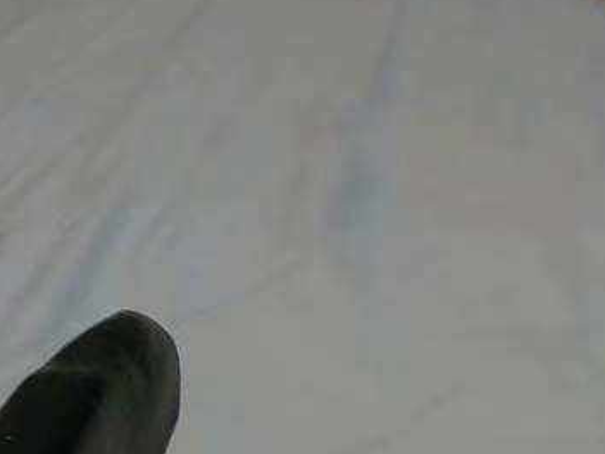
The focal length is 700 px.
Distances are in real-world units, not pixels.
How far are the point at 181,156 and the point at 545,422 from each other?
0.31 meters

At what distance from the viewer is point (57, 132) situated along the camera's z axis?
52.9 cm

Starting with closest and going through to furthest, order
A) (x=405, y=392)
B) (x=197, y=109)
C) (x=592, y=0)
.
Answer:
(x=405, y=392) → (x=197, y=109) → (x=592, y=0)

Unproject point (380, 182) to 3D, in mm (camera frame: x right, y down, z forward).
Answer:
(51, -28, 463)

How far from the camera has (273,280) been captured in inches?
14.88

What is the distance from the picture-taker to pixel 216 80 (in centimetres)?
60.7

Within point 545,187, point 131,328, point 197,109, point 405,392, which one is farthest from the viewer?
point 197,109

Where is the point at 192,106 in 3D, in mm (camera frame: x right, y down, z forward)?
(-85, -92, 564)

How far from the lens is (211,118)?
54.6 centimetres

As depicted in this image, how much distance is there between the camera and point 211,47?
0.68 m

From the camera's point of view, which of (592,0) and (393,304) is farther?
(592,0)

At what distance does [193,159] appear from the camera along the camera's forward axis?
0.49 metres

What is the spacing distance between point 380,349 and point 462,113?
278 mm

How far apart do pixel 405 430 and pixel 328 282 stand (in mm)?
106

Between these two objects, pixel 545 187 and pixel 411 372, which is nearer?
pixel 411 372

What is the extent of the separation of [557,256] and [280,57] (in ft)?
1.16

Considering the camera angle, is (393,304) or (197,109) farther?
(197,109)

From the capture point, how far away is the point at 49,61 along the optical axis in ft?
2.13

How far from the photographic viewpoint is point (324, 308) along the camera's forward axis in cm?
35.8

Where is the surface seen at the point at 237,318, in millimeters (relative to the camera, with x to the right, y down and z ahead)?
(-33, 47, 354)

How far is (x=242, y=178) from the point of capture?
46.8 centimetres

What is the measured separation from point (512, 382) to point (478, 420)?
0.03m
